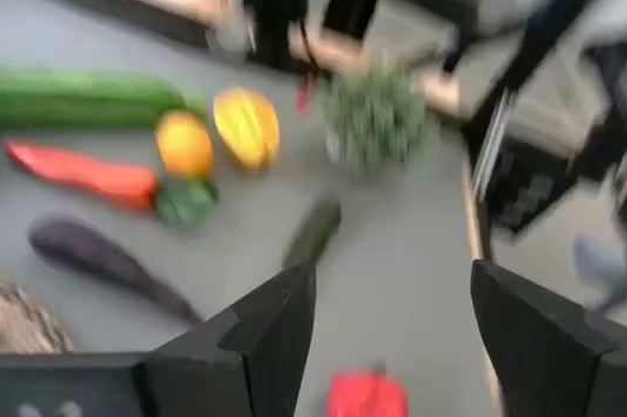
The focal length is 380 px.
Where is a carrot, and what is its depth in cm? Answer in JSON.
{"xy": [124, 182], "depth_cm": 36.6}
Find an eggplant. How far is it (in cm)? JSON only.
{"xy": [66, 241], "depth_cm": 31.4}
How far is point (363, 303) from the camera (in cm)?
40.6
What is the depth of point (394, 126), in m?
0.432
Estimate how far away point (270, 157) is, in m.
0.451
